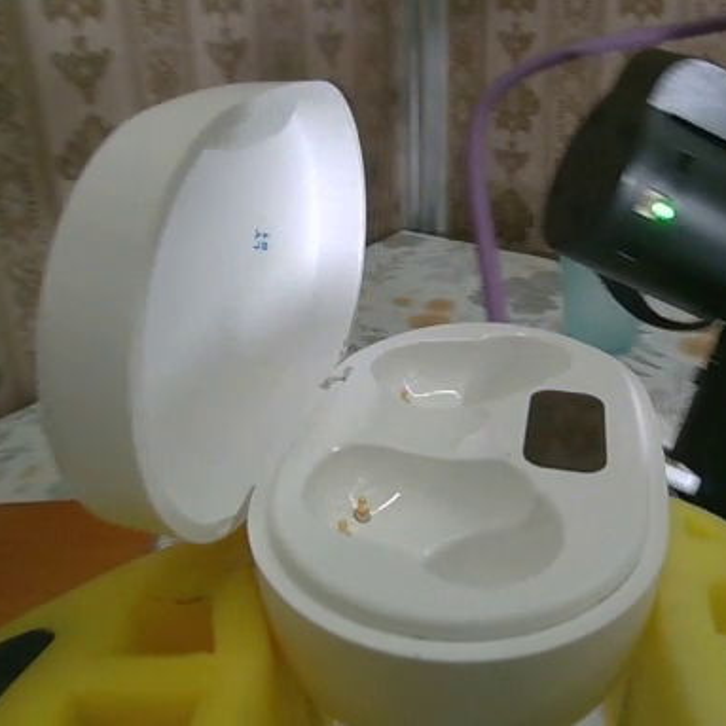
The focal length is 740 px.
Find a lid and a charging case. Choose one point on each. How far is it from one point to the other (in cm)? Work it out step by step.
Lid: at (203, 285), depth ≈ 7.6 cm
Charging case: at (446, 493), depth ≈ 6.8 cm
Offset across the image ≈ 3.1 cm
Depth offset = 7.6 - 6.8 = 0.8 cm
Straight-line distance = sqrt(offset across the image^2 + depth offset^2) = sqrt(3.1^2 + 0.8^2) = 3.2 cm
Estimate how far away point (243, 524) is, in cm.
7.6
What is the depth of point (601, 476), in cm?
7.0
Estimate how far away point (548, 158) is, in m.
0.86
